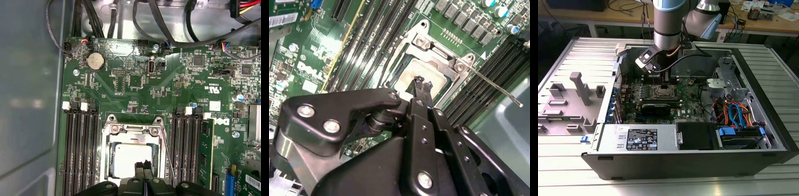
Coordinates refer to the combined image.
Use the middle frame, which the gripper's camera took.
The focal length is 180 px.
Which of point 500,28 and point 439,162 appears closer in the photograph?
point 439,162

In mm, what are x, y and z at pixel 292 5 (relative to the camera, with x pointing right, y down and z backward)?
(-71, -61, -122)

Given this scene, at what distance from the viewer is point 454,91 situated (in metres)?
0.193

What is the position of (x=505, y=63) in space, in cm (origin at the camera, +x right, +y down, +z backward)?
(10.3, -3.3, -17.2)

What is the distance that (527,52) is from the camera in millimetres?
157

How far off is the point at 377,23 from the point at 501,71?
129 mm

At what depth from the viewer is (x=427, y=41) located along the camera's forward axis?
0.164 m

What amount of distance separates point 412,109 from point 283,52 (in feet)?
0.474

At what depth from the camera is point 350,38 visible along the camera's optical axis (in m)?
0.167

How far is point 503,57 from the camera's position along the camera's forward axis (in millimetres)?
172

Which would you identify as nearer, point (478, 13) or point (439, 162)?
point (439, 162)

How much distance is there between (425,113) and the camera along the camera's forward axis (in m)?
0.117

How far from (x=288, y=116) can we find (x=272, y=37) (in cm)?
9.0

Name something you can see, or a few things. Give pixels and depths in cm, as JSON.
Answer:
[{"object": "cpu cover", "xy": [435, 47], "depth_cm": 16.8}]

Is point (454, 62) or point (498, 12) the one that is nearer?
point (498, 12)

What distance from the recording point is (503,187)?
8.9cm

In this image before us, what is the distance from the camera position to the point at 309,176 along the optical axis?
64mm

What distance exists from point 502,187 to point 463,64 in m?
0.113
